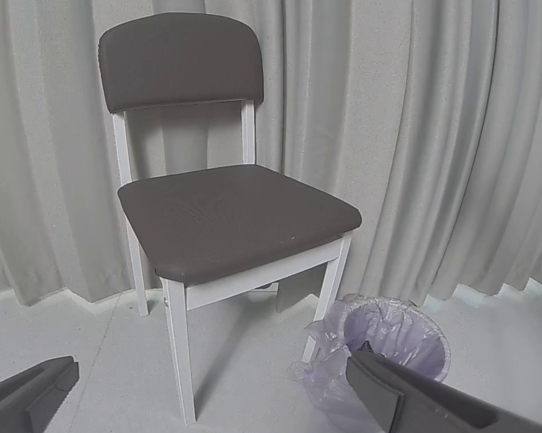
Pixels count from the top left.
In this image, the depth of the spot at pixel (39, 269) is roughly 721mm.
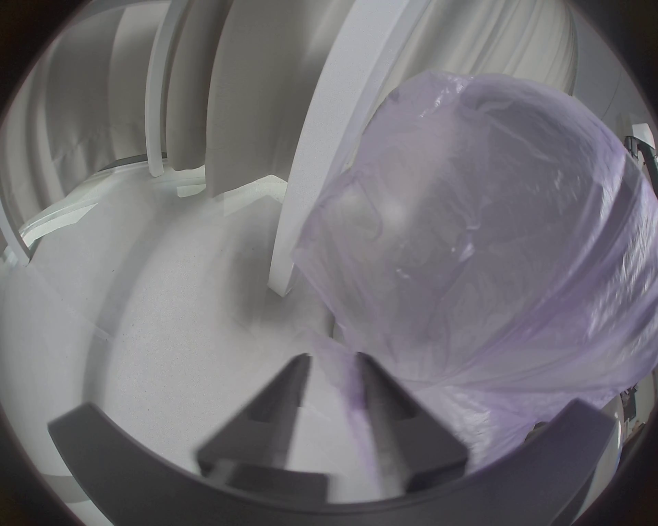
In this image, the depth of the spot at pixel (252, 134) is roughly 226mm.
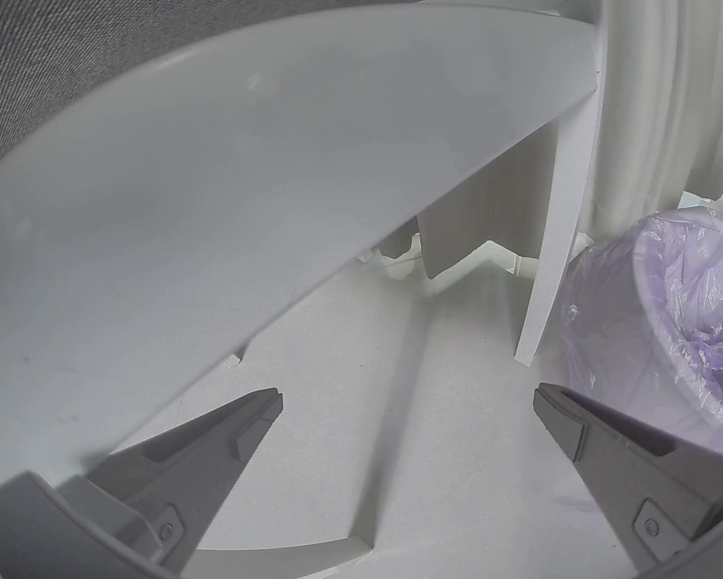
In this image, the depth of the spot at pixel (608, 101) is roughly 250mm.
